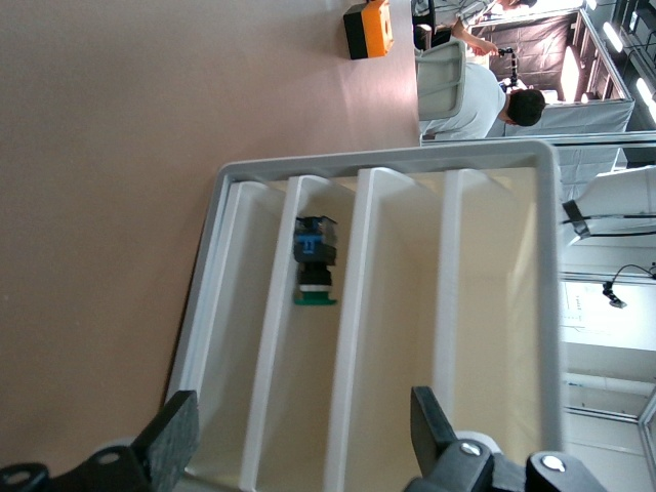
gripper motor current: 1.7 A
- More than 260 millimetres between the camera and the spot at (x=388, y=163)?
- yes
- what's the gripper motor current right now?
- it's 1.7 A
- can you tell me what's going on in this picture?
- a robot's black gripper is over a divided tray on a brown table, with a small green, black and blue part in one of the slots and people in a workspace in the background.
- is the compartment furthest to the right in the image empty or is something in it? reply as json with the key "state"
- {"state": "empty"}
- please estimate depth for the button at (x=313, y=262)
Give it in mm.
- Depth: 347 millimetres.
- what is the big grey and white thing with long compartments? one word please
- tray
